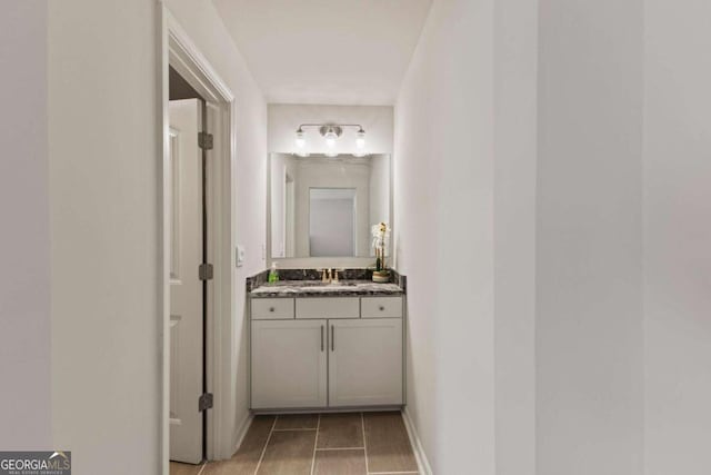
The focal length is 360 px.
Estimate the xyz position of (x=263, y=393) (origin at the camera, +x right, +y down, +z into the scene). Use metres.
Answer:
(-0.68, 1.15, 2.68)

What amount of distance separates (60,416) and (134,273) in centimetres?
45

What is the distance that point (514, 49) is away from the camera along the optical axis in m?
0.87

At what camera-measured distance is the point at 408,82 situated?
2.61m

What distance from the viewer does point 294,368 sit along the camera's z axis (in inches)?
106

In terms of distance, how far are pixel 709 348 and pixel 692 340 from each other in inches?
1.1

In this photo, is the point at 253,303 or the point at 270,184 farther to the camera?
the point at 270,184

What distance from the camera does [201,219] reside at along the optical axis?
2170 mm

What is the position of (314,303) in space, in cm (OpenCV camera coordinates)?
(-30, 49, 272)

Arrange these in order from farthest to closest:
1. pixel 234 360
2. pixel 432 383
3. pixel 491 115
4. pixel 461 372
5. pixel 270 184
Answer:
pixel 270 184, pixel 234 360, pixel 432 383, pixel 461 372, pixel 491 115

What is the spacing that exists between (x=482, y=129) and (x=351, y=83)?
6.53 feet

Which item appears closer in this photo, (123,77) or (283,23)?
(123,77)

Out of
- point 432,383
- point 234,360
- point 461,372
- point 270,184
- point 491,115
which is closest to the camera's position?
point 491,115

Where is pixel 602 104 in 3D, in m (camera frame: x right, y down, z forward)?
(0.56, -0.30, 0.82)

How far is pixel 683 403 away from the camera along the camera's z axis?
77 cm

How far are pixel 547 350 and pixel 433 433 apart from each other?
124 cm

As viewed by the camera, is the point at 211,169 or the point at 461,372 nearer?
the point at 461,372

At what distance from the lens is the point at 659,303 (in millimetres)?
797

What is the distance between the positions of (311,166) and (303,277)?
3.46ft

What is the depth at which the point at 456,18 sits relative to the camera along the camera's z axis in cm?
147

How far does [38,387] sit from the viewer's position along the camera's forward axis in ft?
2.68

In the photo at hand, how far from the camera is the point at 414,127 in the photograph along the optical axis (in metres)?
2.37

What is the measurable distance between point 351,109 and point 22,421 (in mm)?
3149
